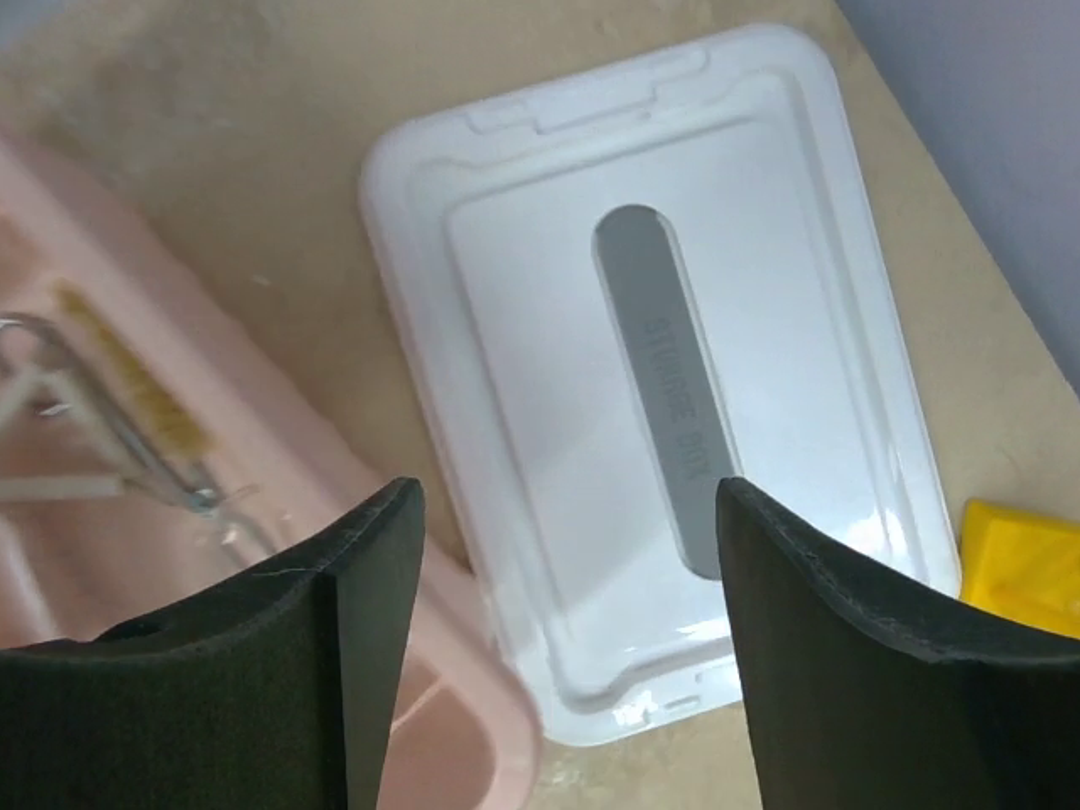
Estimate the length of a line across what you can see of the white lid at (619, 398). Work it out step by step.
Physical size ≈ 21.6 cm
Opposite edges: (441, 452), (895, 316)
Apparent size = √((895 - 441)² + (452 - 316)²) = 474 px
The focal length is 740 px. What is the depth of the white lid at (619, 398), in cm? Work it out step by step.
Depth = focal length × physical size / apparent size = 740 × 21.6 / 474 = 33.7 cm
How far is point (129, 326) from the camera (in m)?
0.196
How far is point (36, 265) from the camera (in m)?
0.304
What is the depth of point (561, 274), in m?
0.336
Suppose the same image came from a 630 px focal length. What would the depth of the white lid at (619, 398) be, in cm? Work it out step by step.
Depth = focal length × physical size / apparent size = 630 × 21.6 / 474 = 28.7 cm
